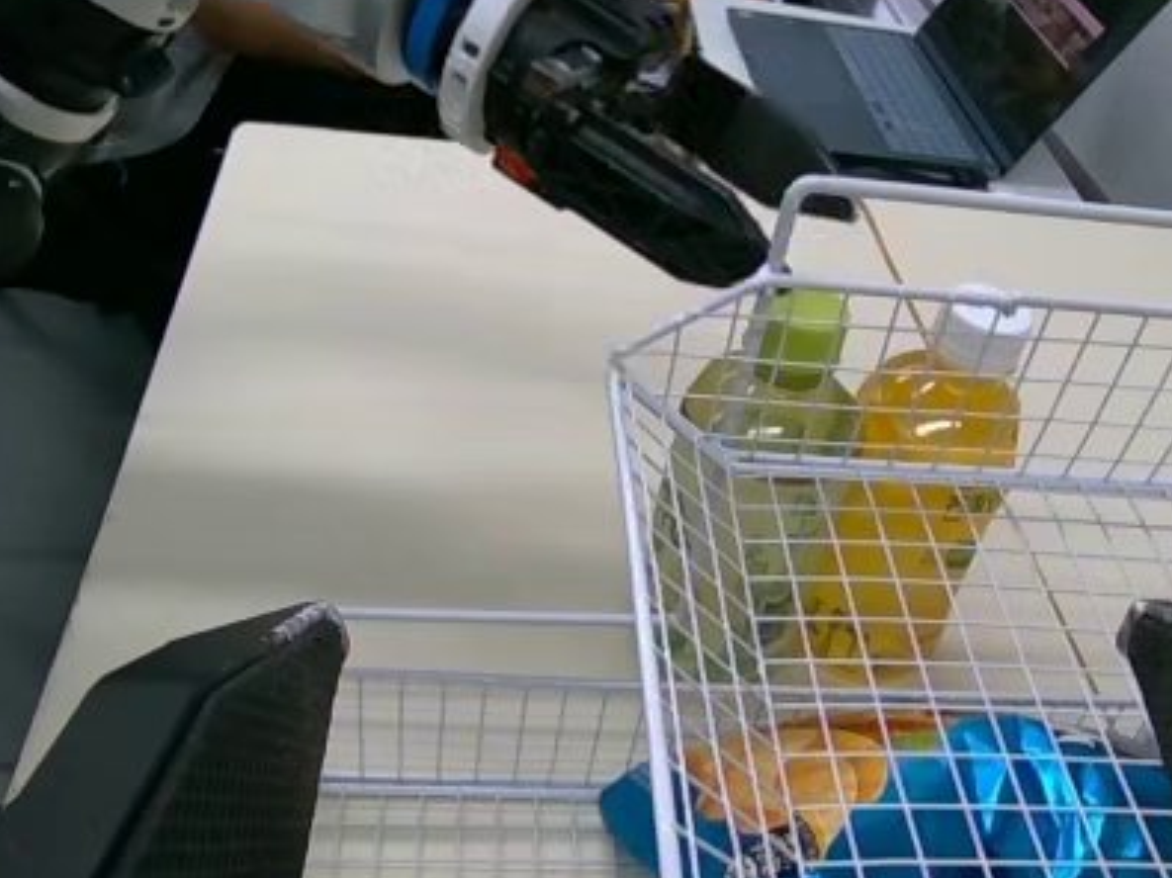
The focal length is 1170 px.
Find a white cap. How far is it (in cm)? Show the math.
Pixel: (977, 339)
Opposite edges: (932, 336), (1027, 344)
Apparent size = sqrt((1027 - 932)^2 + (344 - 336)^2) = 95 px
True size: about 2.8 cm
Distance from the camera = focal length * true size / apparent size = 1170 * 2.8 / 95 = 34.5 cm
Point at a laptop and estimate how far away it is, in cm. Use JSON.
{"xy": [942, 102], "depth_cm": 108.1}
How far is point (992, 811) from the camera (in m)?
0.283
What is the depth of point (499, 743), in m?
0.383
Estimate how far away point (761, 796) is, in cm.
28.3
